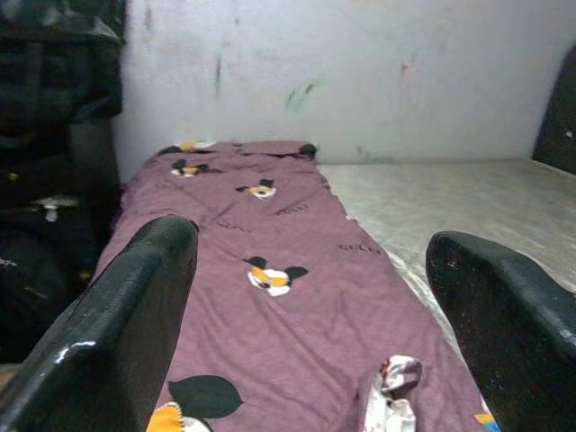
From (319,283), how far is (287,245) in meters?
0.153

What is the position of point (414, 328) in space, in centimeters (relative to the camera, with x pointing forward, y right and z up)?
(58.7, 19.9, -18.2)

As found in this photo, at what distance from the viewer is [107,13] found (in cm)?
111.8

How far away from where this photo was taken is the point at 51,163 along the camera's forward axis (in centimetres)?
95.0

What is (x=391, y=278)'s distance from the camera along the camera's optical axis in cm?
73.0

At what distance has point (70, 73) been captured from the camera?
2.905 ft

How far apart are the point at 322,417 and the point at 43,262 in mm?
919

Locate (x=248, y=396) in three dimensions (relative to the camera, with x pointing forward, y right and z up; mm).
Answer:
(473, -54, -234)

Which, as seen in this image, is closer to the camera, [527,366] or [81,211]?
[527,366]

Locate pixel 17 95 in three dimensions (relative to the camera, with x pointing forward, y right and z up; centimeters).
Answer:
(86.3, -64.3, 28.2)

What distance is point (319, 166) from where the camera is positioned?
1442 mm

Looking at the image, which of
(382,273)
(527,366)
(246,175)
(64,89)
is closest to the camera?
(527,366)

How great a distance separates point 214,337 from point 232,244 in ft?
0.937

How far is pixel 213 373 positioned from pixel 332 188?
0.826 meters

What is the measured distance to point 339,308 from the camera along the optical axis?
25.28 inches

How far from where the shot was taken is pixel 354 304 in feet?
2.132

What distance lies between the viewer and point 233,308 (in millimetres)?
630

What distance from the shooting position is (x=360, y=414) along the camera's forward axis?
1.291 feet

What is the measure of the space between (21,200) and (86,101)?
0.321 m

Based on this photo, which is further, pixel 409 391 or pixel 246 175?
pixel 246 175

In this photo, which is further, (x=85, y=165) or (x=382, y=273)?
(x=85, y=165)

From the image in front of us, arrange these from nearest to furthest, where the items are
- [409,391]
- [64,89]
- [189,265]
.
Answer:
[189,265] < [409,391] < [64,89]

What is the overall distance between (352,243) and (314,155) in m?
0.581
